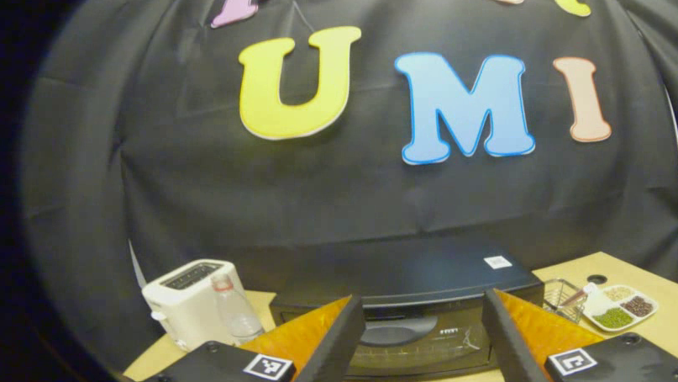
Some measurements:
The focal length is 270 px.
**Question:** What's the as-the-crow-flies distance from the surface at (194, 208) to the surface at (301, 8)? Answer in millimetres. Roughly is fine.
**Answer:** About 758 mm apart.

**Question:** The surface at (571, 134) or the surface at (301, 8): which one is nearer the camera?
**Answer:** Should be the surface at (571, 134).

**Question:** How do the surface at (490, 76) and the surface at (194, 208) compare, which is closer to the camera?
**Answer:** It's the surface at (490, 76).

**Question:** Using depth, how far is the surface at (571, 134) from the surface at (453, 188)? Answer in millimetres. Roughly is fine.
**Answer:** About 443 mm apart.

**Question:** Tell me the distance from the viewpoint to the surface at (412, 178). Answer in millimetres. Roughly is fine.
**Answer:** 653 mm, roughly.

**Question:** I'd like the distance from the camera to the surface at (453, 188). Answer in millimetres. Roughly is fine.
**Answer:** Maybe 639 mm.

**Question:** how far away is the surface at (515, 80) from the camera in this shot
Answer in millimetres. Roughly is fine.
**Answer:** That's 578 mm.

